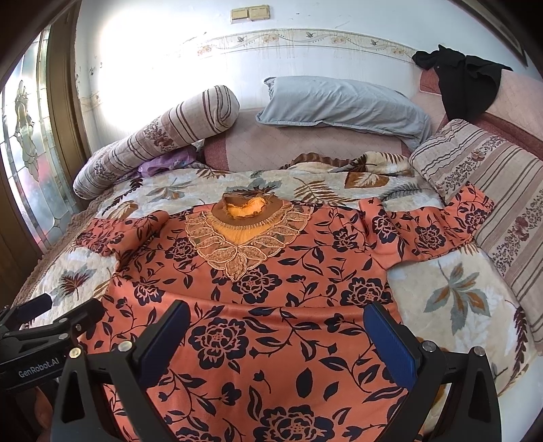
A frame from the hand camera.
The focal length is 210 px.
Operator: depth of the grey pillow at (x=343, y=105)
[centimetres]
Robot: 50.6 cm
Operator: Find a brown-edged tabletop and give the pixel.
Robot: The camera can't see the brown-edged tabletop from here.
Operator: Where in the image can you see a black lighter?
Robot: No black lighter in view, so I can't say.
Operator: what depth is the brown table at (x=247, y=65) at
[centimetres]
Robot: I can't spot any brown table.
